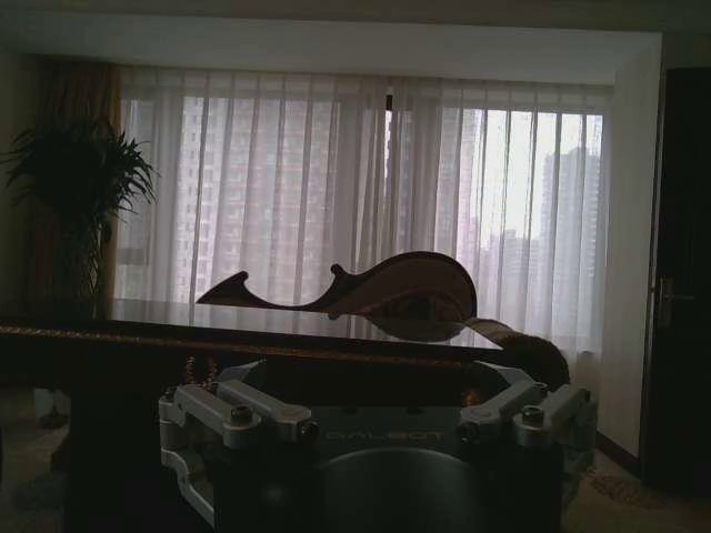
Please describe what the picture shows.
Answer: The picture shows a dim room with a dark, glossy table in front of sheer-curtained windows, a leafy plant on the left, a dark door on the right, and part of a robotic gripper in the foreground.
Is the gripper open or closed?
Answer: The gripper appears to be open, with its two sides set well apart.
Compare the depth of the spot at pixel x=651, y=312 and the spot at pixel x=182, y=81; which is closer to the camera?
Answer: the spot at pixel x=651, y=312
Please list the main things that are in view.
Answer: Table, curtains, windows, plant, door, curved furniture piece, gripper
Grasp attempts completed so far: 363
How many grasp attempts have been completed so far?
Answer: 363 grasp attempts
